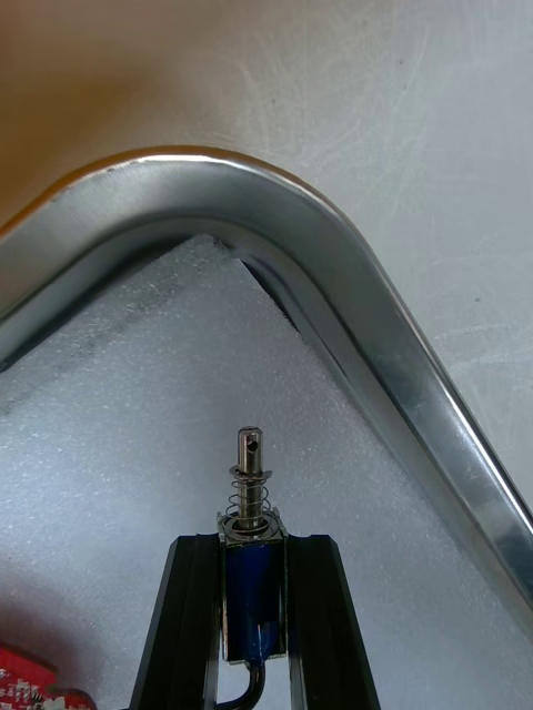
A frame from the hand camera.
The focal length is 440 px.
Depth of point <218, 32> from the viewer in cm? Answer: ~8.9cm
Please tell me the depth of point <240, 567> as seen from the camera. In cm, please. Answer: ~9.4cm
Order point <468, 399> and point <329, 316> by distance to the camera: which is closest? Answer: point <329, 316>
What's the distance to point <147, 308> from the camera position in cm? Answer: ~10.3cm
